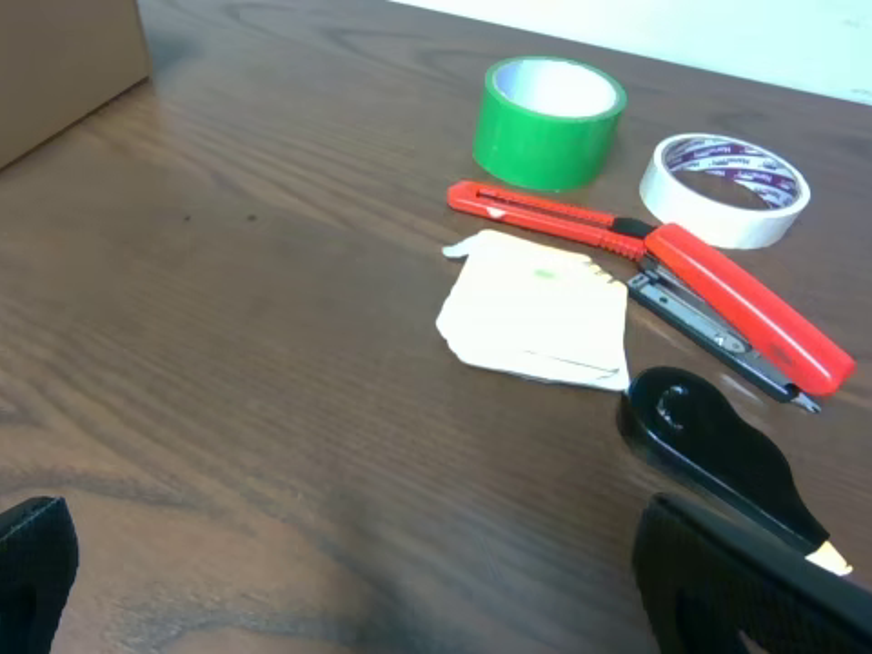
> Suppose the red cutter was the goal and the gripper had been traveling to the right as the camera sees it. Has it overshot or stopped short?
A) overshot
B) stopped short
B)
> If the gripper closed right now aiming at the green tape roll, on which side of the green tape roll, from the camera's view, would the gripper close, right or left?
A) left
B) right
A)
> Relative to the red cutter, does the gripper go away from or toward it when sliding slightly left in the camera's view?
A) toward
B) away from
B)
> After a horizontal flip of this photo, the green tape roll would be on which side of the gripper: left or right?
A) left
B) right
A)
